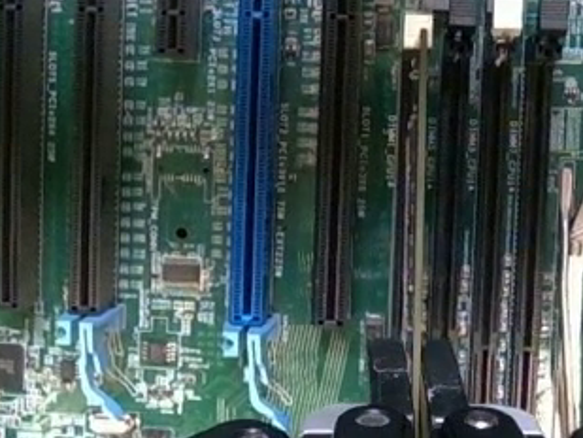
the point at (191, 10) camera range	7.1 in
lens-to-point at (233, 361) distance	7.8 in
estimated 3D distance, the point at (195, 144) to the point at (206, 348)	2.1 in
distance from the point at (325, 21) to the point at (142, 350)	3.8 in
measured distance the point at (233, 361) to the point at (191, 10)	3.5 in
